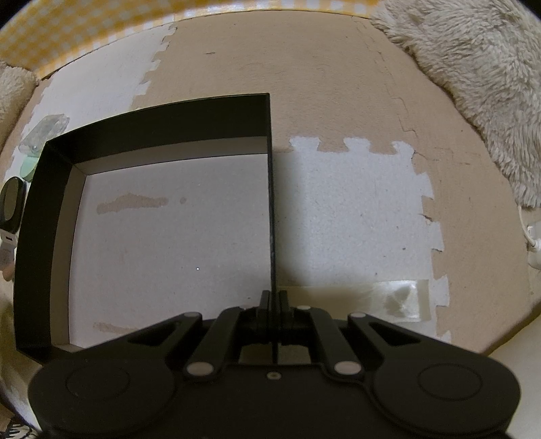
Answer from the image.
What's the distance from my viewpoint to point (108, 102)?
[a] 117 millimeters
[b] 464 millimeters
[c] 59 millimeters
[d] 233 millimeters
d
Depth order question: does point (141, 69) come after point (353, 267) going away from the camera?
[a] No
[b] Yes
b
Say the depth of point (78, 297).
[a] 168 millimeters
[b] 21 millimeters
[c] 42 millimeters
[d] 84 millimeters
a
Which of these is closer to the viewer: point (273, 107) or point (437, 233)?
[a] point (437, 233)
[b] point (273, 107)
a
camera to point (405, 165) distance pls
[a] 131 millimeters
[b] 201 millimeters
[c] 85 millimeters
b
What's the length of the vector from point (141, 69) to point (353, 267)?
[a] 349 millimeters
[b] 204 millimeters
a
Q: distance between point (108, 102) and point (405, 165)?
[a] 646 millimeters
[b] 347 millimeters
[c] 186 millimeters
b
